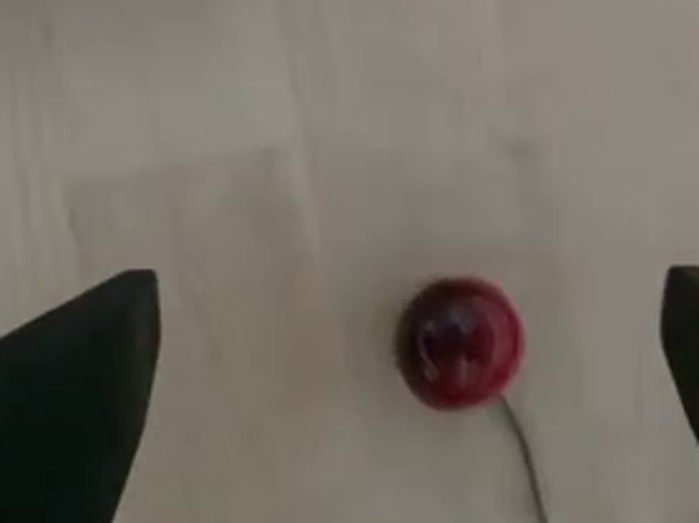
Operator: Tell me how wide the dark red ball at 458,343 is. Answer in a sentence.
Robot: The width across the dark red ball at 458,343 works out to 2 cm.
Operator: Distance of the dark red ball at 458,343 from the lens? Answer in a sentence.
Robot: Seen from the camera, the dark red ball at 458,343 lies at a depth of 14 cm.
